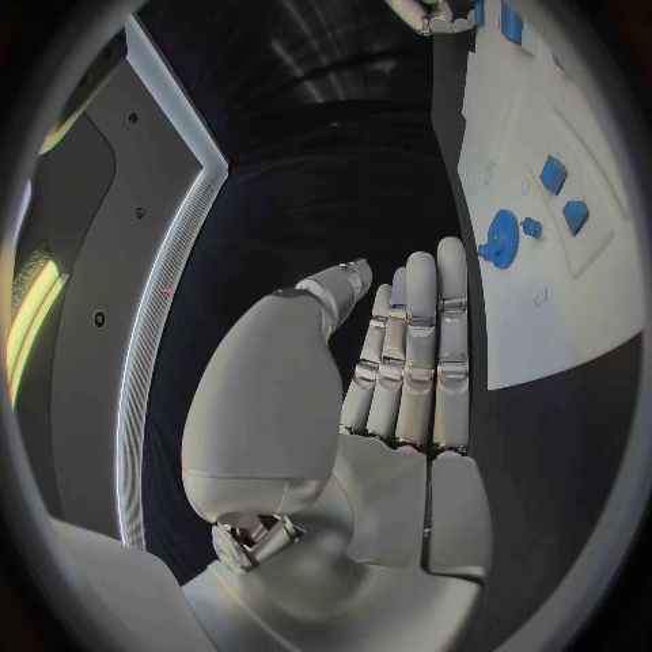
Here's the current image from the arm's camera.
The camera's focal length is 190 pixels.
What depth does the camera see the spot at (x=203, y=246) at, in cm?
117.8 centimeters

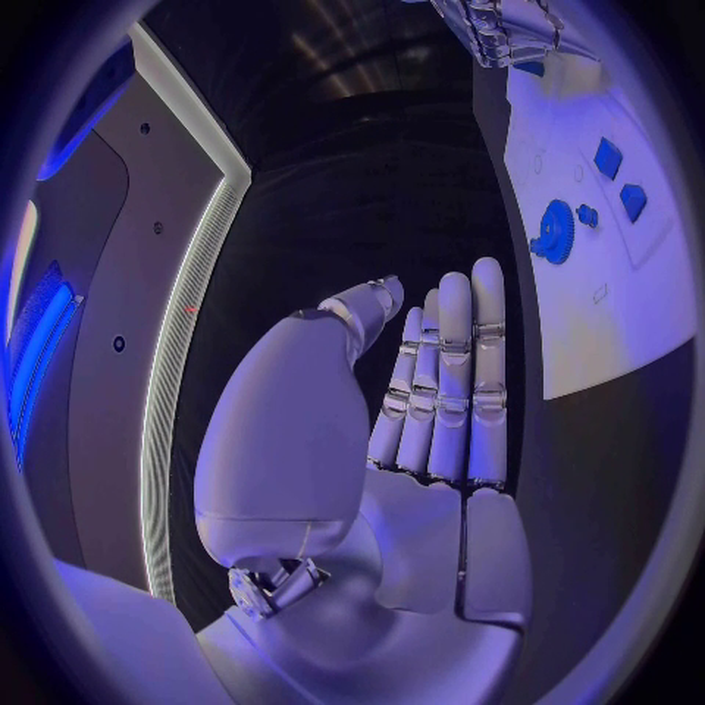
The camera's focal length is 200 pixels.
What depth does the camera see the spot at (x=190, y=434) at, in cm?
102.1 centimeters

